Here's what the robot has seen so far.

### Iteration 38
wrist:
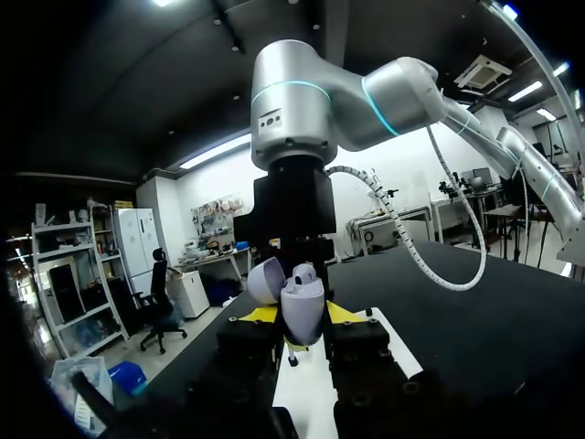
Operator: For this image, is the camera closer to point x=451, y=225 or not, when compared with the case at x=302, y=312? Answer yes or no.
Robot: no

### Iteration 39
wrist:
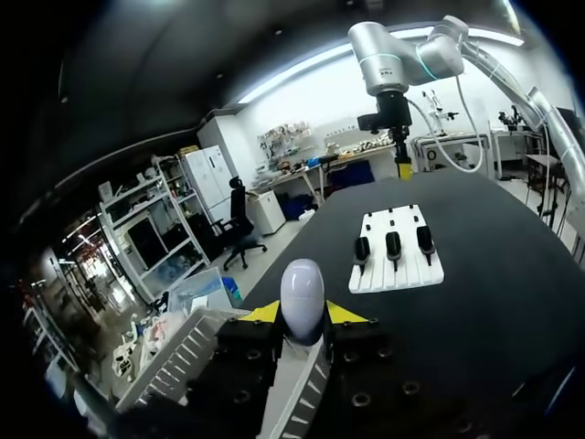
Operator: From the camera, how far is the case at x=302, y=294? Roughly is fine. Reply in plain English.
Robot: The case at x=302, y=294 sits about 0.1 meters away.
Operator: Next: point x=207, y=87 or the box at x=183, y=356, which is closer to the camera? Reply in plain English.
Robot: The box at x=183, y=356, it seems.
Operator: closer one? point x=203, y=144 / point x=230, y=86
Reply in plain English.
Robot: That's point x=230, y=86.
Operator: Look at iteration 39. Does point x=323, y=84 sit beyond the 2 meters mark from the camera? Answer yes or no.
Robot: yes
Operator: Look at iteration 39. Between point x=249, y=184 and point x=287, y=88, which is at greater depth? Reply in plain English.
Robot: Probably point x=249, y=184.
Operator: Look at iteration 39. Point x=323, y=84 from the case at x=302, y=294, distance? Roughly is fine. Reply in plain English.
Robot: ~3.6 meters
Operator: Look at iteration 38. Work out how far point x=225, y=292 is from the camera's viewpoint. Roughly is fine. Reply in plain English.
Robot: About 2.6 meters from the camera.
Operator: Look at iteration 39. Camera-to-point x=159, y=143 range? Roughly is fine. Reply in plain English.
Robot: 2.7 meters from the camera.
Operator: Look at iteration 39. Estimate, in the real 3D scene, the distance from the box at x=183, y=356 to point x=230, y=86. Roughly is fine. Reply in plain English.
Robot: I get 4.2 meters.
